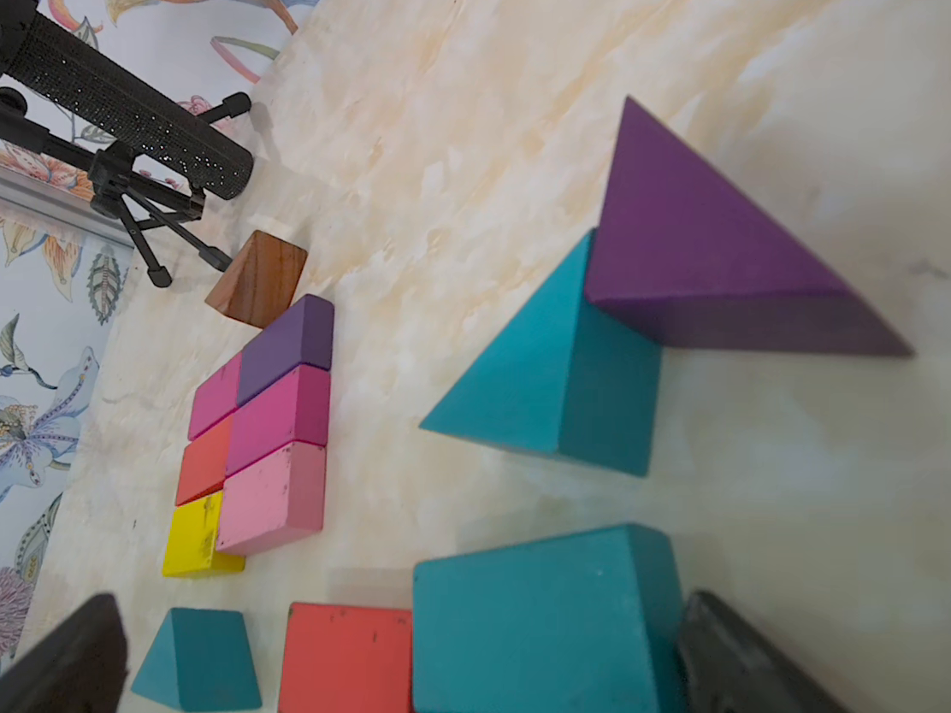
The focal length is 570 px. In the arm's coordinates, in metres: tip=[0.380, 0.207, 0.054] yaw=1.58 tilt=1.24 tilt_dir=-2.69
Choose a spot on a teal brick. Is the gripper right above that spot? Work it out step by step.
Teal brick: pixel (540, 632)
Going straight down, the gripper lands at: (526, 644)
Offset right in the picture ≈ 0.004 m
Offset up in the picture ≈ 0.002 m
Picture right, in the arm's axes = (cos(yaw), sin(yaw)) = (cos(1.58), sin(1.58)) = (-0.009, 1.000)
Picture up, in the arm's axes = (-sin(yaw), cos(yaw)) = (-1.000, -0.009)
Move = offset right * picture right + offset up * picture up = 0.004 * (-0.009, 1.000) + 0.002 * (-1.000, -0.009) = (-0.002, 0.004) m
New position = tip + move = (0.380, 0.207) + (-0.002, 0.004) = (0.378, 0.211) m
Length of the move = sqrt((-0.002)^2 + 0.004^2) = 0.004 m
Lined up (within 0.02 m)? 0.004 < 0.02, so yes
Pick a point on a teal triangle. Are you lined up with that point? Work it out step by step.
Teal triangle: pixel (540, 374)
Going straight down, the gripper lands at: (526, 644)
Offset right in the picture ≈ 0.022 m
Offset up in the picture ≈ 0.041 m
Picture right, in the arm's axes = (cos(yaw), sin(yaw)) = (cos(1.58), sin(1.58)) = (-0.009, 1.000)
Picture up, in the arm's axes = (-sin(yaw), cos(yaw)) = (-1.000, -0.009)
Move = offset right * picture right + offset up * picture up = 0.022 * (-0.009, 1.000) + 0.041 * (-1.000, -0.009) = (-0.041, 0.022) m
New position = tip + move = (0.380, 0.207) + (-0.041, 0.022) = (0.339, 0.229) m
Length of the move = sqrt((-0.041)^2 + 0.022^2) = 0.047 m
Lined up (within 0.02 m)? 0.047 >= 0.02, so no
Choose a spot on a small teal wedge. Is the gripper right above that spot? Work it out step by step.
Small teal wedge: pixel (198, 663)
Going straight down, the gripper lands at: (526, 644)
Offset right in the picture ≈ -0.144 m
Offset up in the picture ≈ -0.001 m
Picture right, in the arm's axes = (cos(yaw), sin(yaw)) = (cos(1.58), sin(1.58)) = (-0.009, 1.000)
Picture up, in the arm's axes = (-sin(yaw), cos(yaw)) = (-1.000, -0.009)
Move = offset right * picture right + offset up * picture up = -0.144 * (-0.009, 1.000) + (-0.001) * (-1.000, -0.009) = (0.002, -0.144) m
New position = tip + move = (0.380, 0.207) + (0.002, -0.144) = (0.382, 0.063) m
Length of the move = sqrt(0.002^2 + (-0.144)^2) = 0.144 m
Lined up (within 0.02 m)? 0.144 >= 0.02, so no
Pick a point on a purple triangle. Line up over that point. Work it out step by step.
Purple triangle: pixel (692, 249)
Going straight down, the gripper lands at: (526, 644)
Offset right in the picture ≈ 0.054 m
Offset up in the picture ≈ 0.051 m
Picture right, in the arm's axes = (cos(yaw), sin(yaw)) = (cos(1.58), sin(1.58)) = (-0.009, 1.000)
Picture up, in the arm's axes = (-sin(yaw), cos(yaw)) = (-1.000, -0.009)
Move = offset right * picture right + offset up * picture up = 0.054 * (-0.009, 1.000) + 0.051 * (-1.000, -0.009) = (-0.051, 0.054) m
New position = tip + move = (0.380, 0.207) + (-0.051, 0.054) = (0.329, 0.261) m
Length of the move = sqrt((-0.051)^2 + 0.054^2) = 0.074 m
Lined up to begin with (within 0.02 m)? 0.074 >= 0.02, so no
